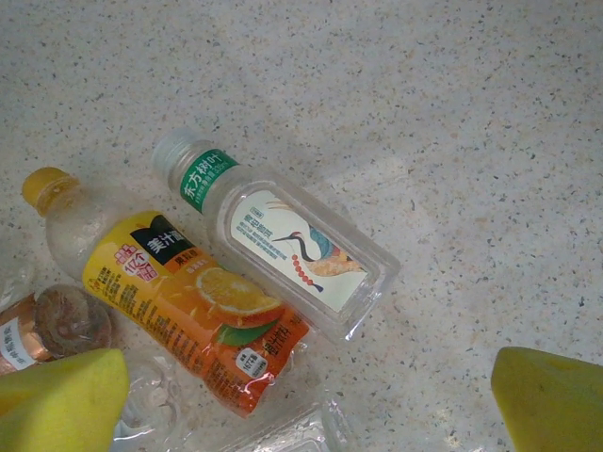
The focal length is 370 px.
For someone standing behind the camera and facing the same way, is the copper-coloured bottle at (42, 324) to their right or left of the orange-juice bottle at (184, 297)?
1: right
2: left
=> 2
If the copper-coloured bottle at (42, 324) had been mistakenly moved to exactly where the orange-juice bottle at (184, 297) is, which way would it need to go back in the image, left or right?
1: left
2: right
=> 1
